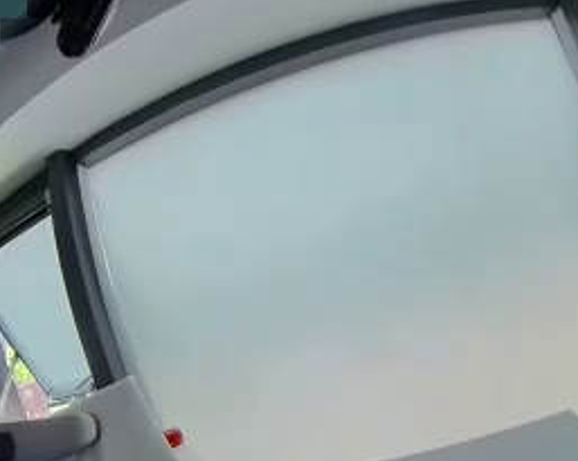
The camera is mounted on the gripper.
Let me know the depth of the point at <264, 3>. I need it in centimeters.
Somewhere near 76.2 cm.

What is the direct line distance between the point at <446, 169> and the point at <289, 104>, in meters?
It's about 0.475 m.

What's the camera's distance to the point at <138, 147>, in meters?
It's about 1.096 m away.

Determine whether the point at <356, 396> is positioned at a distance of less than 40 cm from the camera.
No.

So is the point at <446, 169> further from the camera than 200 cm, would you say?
No.

